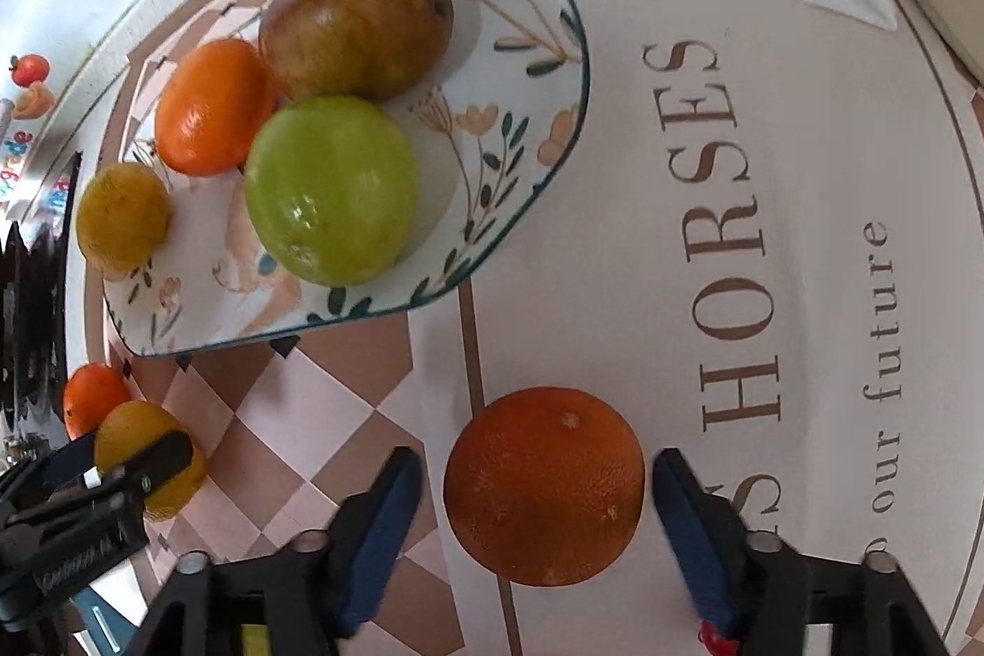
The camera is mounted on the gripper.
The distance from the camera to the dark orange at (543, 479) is 9.2 centimetres.
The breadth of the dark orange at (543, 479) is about 4.8 centimetres.
